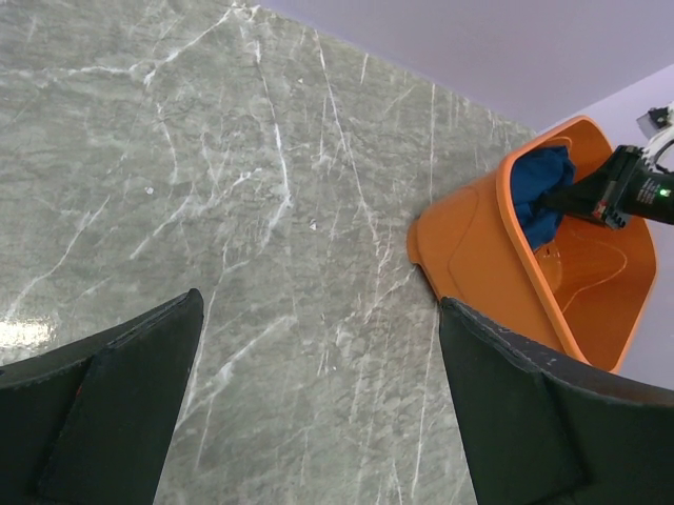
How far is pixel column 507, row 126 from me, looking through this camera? approximately 82.2 cm
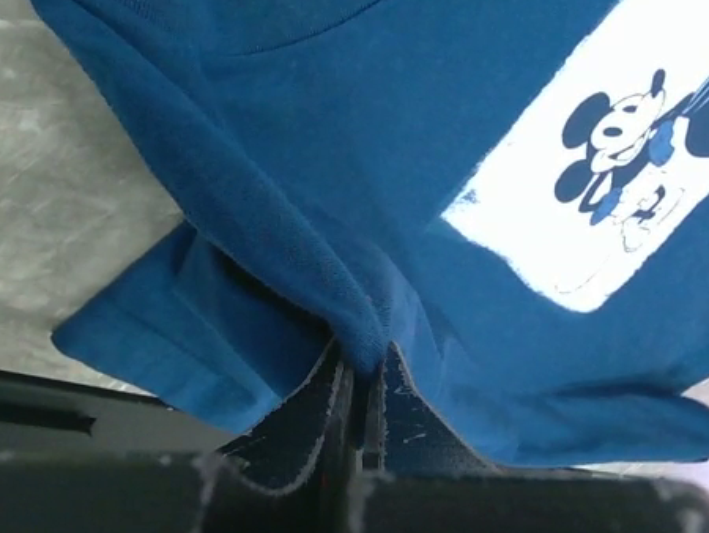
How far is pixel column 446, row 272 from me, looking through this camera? approximately 30.0 cm
